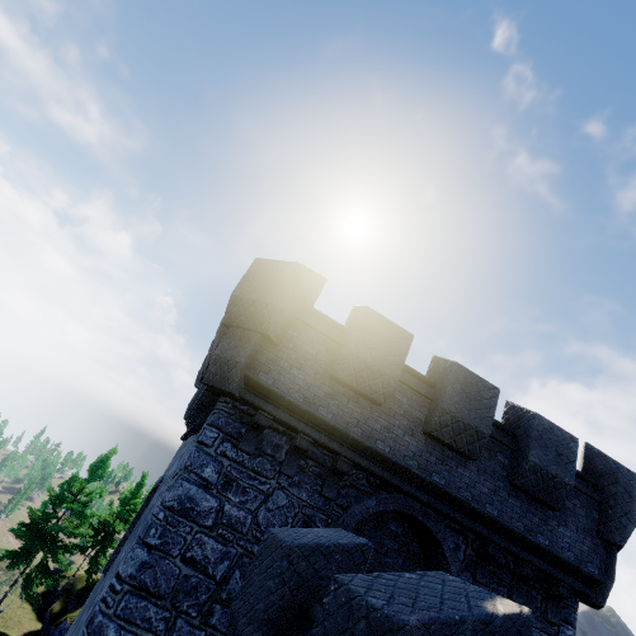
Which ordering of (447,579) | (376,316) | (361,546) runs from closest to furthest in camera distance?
(447,579) → (361,546) → (376,316)

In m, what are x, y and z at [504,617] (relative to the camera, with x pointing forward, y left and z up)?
(3.47, -1.52, -2.46)

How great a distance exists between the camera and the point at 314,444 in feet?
29.7

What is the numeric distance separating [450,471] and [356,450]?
2.31 meters

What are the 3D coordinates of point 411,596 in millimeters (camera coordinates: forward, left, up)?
(3796, -838, -2506)

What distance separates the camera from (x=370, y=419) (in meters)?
9.16

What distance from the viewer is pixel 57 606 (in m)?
32.6

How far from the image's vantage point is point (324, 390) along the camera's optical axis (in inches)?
355

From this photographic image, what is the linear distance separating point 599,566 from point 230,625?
8873mm

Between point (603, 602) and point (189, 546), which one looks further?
point (603, 602)

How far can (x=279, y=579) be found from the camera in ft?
18.7

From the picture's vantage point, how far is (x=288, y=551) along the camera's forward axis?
5.83 m

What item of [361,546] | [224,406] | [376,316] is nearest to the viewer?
[361,546]

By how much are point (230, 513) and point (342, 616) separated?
15.9ft

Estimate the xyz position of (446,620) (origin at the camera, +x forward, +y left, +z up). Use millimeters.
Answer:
(3319, -998, -2372)

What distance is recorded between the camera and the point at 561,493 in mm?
9800

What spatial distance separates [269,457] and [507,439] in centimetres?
583

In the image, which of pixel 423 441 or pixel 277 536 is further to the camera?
pixel 423 441

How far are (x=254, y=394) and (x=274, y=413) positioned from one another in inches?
22.7

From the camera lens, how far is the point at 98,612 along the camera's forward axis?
7.25 m

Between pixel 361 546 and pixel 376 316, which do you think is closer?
pixel 361 546

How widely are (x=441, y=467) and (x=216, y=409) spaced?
17.0ft

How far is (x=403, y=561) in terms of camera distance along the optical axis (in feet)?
32.8
